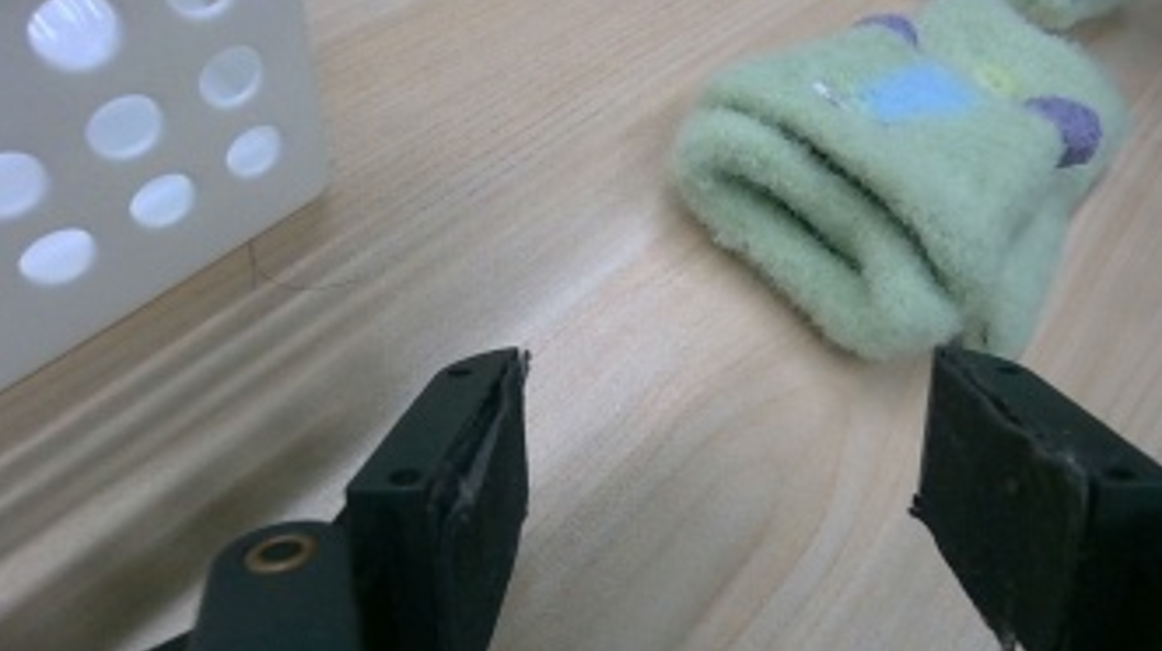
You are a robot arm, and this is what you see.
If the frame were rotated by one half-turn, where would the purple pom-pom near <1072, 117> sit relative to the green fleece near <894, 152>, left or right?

left

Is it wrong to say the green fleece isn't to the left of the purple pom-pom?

yes

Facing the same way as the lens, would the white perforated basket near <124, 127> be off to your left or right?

left

